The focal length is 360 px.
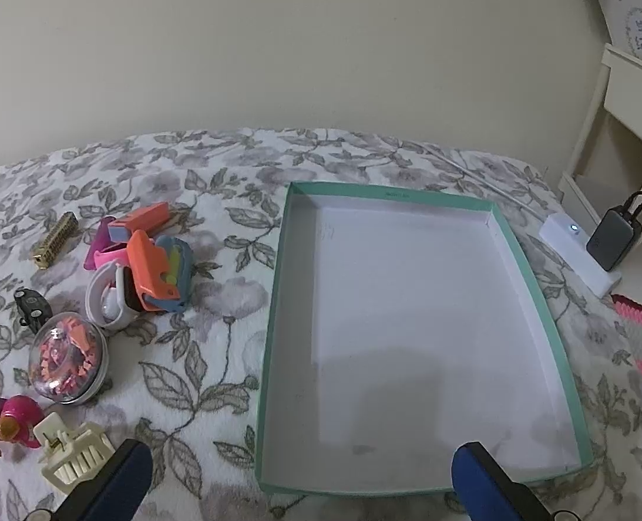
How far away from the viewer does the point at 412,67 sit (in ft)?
1.58

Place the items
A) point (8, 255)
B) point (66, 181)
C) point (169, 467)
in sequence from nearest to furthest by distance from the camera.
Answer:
point (169, 467) < point (8, 255) < point (66, 181)

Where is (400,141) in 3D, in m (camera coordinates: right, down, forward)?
(0.121, -0.187, 0.527)

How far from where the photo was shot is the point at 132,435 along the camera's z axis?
198 millimetres

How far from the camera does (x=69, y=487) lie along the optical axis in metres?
0.16

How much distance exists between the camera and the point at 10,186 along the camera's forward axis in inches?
18.67

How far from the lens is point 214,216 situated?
0.37m

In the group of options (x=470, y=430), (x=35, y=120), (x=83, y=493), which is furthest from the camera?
(x=35, y=120)

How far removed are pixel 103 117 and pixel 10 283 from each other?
0.38m

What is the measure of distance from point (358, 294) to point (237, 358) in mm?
111

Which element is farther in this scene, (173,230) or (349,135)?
(349,135)

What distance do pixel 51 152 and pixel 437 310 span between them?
28.90 inches

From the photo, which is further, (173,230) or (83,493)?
(173,230)

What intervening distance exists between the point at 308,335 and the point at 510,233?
0.23 m

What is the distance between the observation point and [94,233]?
1.164ft

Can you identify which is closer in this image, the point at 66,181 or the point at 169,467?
the point at 169,467

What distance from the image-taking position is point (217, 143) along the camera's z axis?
0.50 metres

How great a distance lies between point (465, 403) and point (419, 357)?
49mm

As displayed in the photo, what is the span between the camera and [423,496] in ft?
0.59

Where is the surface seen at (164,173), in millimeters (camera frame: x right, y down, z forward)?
(-194, -118, 423)

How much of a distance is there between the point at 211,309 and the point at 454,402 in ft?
0.66

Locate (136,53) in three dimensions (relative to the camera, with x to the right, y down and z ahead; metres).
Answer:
(-0.290, -0.366, 0.475)

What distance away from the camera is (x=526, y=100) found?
482 millimetres
